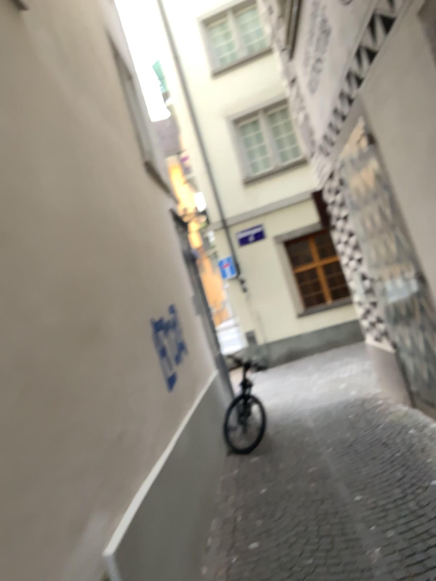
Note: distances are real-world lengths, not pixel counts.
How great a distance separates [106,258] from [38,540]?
1.98m

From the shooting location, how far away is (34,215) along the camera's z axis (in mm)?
2156

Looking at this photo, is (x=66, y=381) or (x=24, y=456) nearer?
(x=24, y=456)

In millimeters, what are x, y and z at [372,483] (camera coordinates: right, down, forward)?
(1167, 1479, 3744)

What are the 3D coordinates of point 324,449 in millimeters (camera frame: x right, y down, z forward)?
(1037, 1573, 4824)

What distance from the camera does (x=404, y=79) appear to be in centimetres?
294

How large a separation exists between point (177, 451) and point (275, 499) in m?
1.02

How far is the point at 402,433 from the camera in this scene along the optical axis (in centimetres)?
460

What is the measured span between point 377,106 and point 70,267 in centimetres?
242

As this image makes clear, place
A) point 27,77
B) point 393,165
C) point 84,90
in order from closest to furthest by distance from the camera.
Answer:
point 27,77 < point 393,165 < point 84,90

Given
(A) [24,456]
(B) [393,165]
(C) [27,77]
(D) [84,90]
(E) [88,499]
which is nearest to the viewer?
(A) [24,456]

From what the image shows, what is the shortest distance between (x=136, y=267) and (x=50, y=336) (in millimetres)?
2110

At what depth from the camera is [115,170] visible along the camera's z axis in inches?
175

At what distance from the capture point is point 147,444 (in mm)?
2910

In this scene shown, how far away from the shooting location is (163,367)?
410 cm

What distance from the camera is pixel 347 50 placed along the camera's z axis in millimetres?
3730

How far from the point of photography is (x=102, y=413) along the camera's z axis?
2.31 m

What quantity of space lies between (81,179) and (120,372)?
4.12 feet

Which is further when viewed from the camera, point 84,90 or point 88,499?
point 84,90

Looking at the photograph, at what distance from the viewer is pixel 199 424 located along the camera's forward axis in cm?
472

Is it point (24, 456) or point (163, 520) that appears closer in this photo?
point (24, 456)

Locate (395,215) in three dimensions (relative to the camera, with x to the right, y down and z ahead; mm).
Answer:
(1407, -585, 3932)

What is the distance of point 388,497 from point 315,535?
651 millimetres
